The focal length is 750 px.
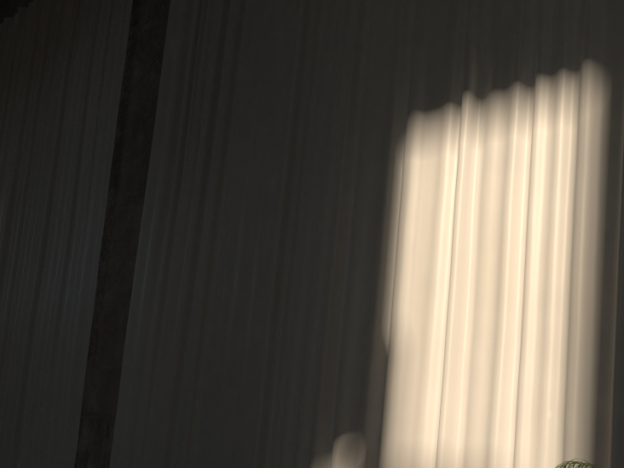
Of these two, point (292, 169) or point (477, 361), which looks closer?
point (477, 361)

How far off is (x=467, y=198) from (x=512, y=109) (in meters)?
0.76

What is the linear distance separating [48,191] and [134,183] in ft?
6.54

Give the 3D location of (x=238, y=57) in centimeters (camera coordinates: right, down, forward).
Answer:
(-84, -199, 915)

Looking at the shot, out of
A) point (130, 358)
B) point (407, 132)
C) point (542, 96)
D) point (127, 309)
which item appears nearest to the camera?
point (542, 96)

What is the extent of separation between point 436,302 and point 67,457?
5877 millimetres

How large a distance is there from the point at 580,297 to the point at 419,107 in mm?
2433

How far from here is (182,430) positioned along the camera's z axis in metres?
8.04

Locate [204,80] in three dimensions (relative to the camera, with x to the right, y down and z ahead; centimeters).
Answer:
(-129, -180, 952)

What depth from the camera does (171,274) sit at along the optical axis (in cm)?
886

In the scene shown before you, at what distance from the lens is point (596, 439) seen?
4947 mm

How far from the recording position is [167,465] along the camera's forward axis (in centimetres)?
805

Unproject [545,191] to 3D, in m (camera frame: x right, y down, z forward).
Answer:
(1.78, -0.32, 5.81)

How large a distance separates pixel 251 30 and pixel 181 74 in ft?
4.26

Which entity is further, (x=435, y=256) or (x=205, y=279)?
(x=205, y=279)

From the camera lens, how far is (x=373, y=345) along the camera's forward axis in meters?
6.47

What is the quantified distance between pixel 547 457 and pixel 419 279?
6.27ft

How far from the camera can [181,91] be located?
32.4ft

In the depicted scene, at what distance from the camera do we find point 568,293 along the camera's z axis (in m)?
5.43

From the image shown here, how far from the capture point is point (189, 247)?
8.73 meters

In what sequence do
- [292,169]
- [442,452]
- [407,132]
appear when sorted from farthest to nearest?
[292,169], [407,132], [442,452]

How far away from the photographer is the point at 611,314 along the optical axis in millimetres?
5141

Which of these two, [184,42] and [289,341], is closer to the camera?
[289,341]
